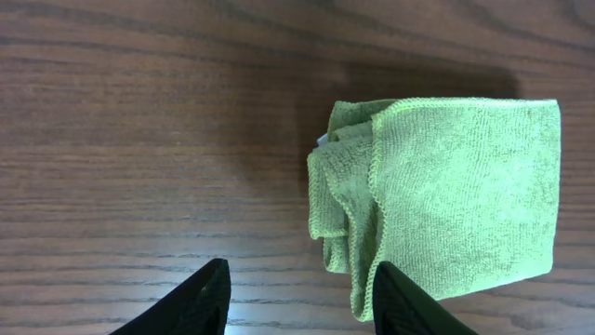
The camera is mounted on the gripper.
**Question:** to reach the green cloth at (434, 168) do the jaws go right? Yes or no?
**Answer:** yes

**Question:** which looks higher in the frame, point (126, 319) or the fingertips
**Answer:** In the frame, the fingertips appear higher than point (126, 319).

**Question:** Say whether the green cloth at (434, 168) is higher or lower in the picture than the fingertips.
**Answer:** In the picture, the green cloth at (434, 168) appears higher than the fingertips.

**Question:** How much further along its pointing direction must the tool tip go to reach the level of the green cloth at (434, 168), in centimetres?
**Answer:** I'd say 7.8 centimetres.

